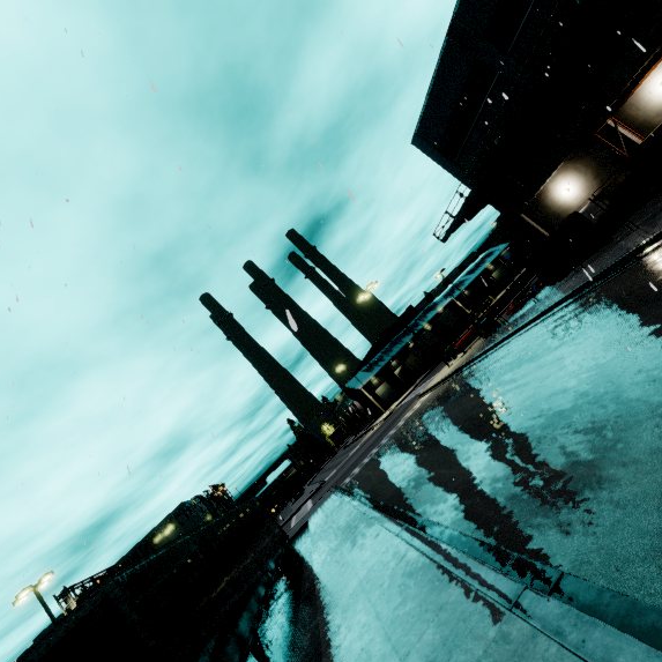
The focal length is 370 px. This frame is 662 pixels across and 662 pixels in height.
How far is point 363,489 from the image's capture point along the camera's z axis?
1946 cm

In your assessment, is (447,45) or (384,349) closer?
(447,45)

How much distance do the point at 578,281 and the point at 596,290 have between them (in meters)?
2.83

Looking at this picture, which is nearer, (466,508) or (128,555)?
(466,508)

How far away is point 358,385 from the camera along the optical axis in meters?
60.7

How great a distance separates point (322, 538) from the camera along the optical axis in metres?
15.8

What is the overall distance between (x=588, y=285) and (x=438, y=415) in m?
8.83

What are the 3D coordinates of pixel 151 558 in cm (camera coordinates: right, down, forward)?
(-358, 456, 736)

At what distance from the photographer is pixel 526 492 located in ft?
20.0

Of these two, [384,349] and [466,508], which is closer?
[466,508]

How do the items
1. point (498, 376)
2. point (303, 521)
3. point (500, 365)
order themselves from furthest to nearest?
point (303, 521) → point (500, 365) → point (498, 376)

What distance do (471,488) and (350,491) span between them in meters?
15.3

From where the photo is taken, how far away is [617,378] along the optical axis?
6719 millimetres

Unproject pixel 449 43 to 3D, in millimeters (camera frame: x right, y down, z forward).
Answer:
(7491, -18041, 23353)

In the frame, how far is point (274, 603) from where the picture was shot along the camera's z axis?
15852 millimetres

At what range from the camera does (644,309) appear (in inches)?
326

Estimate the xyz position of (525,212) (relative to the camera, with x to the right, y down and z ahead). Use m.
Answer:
(14.23, -8.68, 27.17)

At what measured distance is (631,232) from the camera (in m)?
15.6

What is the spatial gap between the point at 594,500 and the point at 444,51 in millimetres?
28144

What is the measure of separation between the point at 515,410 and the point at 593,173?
65.7 feet

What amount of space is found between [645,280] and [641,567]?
906 cm

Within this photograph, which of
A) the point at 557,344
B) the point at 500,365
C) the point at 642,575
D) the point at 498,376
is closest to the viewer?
the point at 642,575

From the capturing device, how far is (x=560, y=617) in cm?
331
